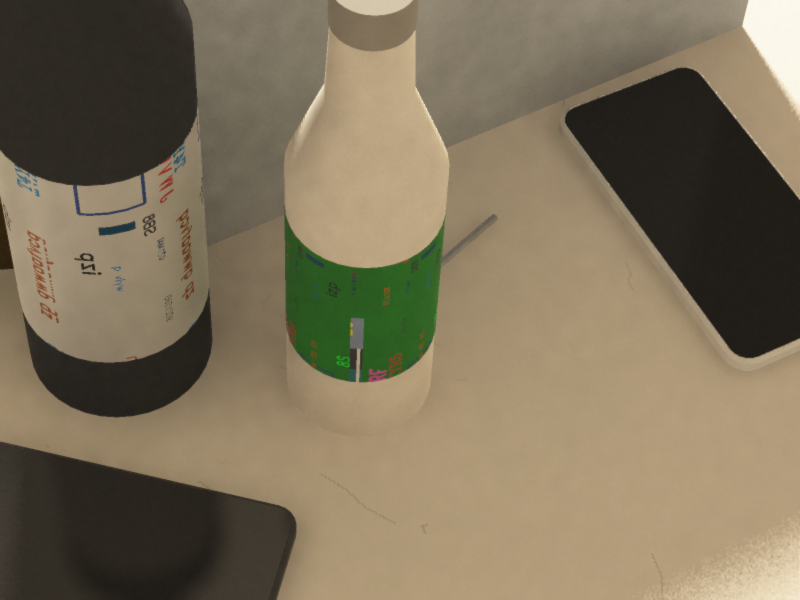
Question: If I drew a straight line from the bottle at (364, 228) to the spot at pixel (341, 78), how long would it be?
Answer: 6.2 cm

Question: If I drew a straight line from the spot at pixel (201, 23) to the spot at pixel (256, 470), how long would it be?
Answer: 18.1 cm

Question: If I drew a straight line from the spot at pixel (359, 483) to the spot at pixel (13, 107), how long would it be?
Answer: 22.3 cm

Question: If I drew a straight line from the spot at pixel (271, 233) to the spot at pixel (759, 107), how long would it be?
Answer: 23.6 cm

Question: Could you estimate how much farther the spot at pixel (359, 483) is from the camera than the spot at pixel (13, 107)?
Answer: 13.1 cm

